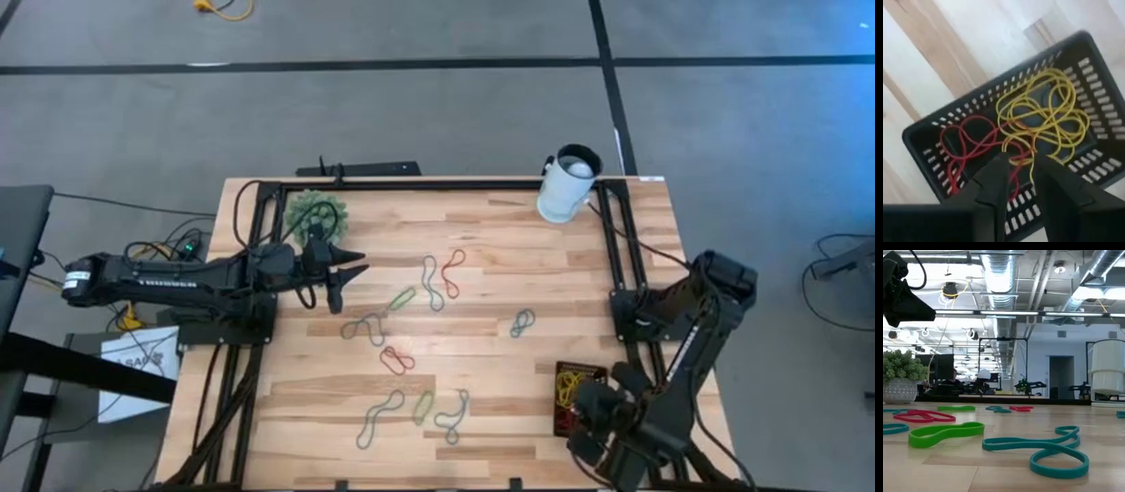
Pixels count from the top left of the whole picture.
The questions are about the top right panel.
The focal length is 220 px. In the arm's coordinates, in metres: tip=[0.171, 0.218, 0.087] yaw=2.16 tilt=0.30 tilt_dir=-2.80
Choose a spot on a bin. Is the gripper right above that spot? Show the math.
Bin: at (1108, 134)
Spot straight below the gripper: (1004, 135)
Gap right in the picture: about 0.090 m
Gap up in the picture: about 0.002 m
Picture right, in the arm's axes = (cos(yaw), sin(yaw)) = (cos(2.16), sin(2.16)) = (-0.556, 0.831)
Picture up, in the arm's axes = (-sin(yaw), cos(yaw)) = (-0.831, -0.556)
Move = gap right * picture right + gap up * picture up = 0.090 * (-0.556, 0.831) + 0.002 * (-0.831, -0.556) = (-0.052, 0.074) m
Goal = tip + move = (0.171, 0.218) + (-0.052, 0.074) = (0.119, 0.292) m
Distance to move = sqrt((-0.052)^2 + 0.074^2) = 0.090 m
Lined up (within 0.02 m)? 0.090 >= 0.02, so no
